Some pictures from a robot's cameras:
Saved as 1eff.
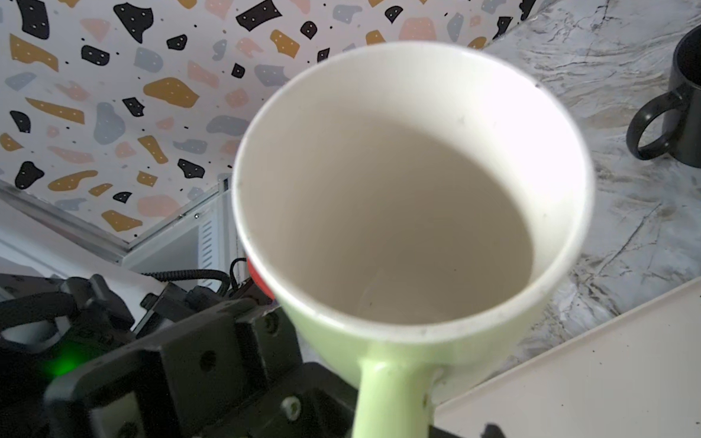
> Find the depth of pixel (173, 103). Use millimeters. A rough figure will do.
628
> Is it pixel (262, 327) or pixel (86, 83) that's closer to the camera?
pixel (262, 327)
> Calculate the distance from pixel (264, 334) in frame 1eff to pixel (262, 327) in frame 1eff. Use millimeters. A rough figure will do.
2
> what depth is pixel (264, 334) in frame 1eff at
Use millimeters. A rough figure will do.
151
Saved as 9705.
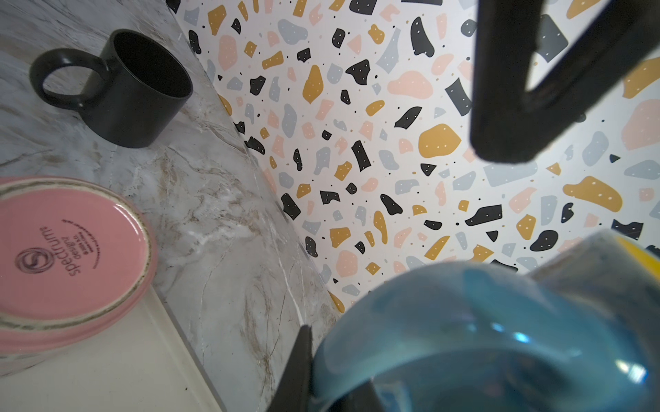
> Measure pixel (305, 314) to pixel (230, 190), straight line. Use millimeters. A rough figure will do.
247
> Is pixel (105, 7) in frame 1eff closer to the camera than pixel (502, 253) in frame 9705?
no
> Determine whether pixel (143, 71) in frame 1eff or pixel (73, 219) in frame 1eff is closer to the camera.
pixel (143, 71) in frame 1eff
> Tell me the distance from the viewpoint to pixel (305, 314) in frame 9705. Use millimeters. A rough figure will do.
422
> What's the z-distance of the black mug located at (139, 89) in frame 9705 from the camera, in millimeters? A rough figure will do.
236
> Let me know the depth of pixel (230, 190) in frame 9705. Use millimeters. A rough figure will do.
403
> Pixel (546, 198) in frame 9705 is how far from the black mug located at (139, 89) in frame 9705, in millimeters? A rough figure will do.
577
